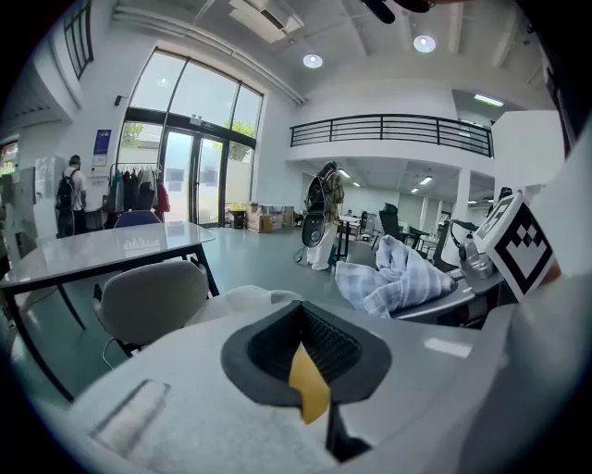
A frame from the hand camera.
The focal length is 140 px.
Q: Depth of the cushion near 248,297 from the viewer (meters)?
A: Approx. 0.627 m
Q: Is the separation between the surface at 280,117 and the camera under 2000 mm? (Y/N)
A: N
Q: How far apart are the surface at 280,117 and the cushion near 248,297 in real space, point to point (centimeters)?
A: Approx. 529.2 cm
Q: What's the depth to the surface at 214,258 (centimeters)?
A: Approx. 186.0 cm
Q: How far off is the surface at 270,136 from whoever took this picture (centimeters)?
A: Approx. 379.5 cm
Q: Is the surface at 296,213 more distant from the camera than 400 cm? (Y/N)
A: Y
